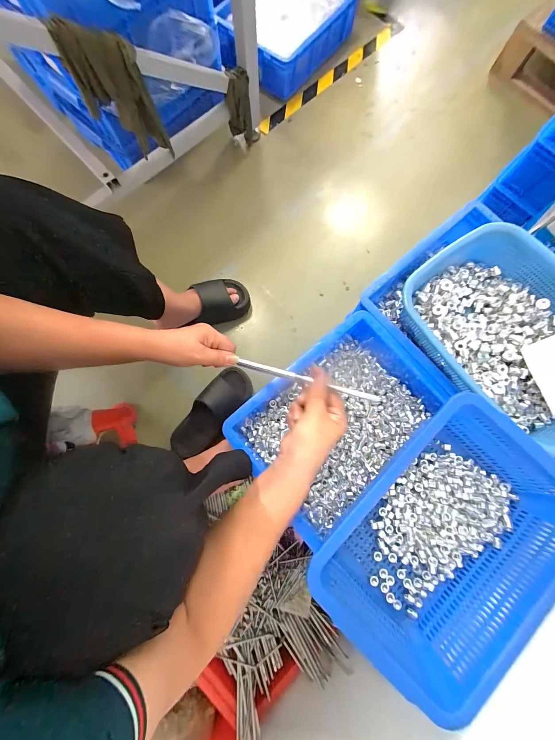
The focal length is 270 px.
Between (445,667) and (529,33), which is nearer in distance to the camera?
(445,667)

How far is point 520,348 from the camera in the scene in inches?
17.36

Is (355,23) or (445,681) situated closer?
(445,681)

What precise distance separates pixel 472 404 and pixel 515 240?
0.313m

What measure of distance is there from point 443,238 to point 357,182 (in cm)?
48.1

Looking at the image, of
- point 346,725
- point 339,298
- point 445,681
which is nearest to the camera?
point 445,681

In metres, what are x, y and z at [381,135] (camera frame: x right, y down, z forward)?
(0.340, -0.769, 0.895)

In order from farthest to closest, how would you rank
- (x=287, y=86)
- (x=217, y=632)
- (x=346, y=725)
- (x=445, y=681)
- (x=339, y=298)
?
(x=287, y=86)
(x=339, y=298)
(x=346, y=725)
(x=445, y=681)
(x=217, y=632)

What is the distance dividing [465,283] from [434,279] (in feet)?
0.189

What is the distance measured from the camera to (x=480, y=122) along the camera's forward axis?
2.722 ft

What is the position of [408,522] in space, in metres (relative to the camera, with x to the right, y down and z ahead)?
(0.191, 0.222, 0.397)

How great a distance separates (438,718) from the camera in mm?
288

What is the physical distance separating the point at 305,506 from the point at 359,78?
138.5 centimetres

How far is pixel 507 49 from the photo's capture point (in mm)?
912

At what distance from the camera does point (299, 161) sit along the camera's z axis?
876 millimetres

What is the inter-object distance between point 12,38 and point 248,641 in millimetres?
1092

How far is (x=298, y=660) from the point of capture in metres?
0.498

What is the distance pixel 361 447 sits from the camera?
45.3 cm

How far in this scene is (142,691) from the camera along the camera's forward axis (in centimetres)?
18.2

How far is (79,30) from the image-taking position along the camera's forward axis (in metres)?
0.461

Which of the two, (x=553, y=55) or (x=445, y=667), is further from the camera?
(x=553, y=55)

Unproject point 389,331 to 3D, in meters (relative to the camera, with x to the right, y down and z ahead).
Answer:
(0.185, -0.064, 0.451)

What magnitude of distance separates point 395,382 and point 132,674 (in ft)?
1.518
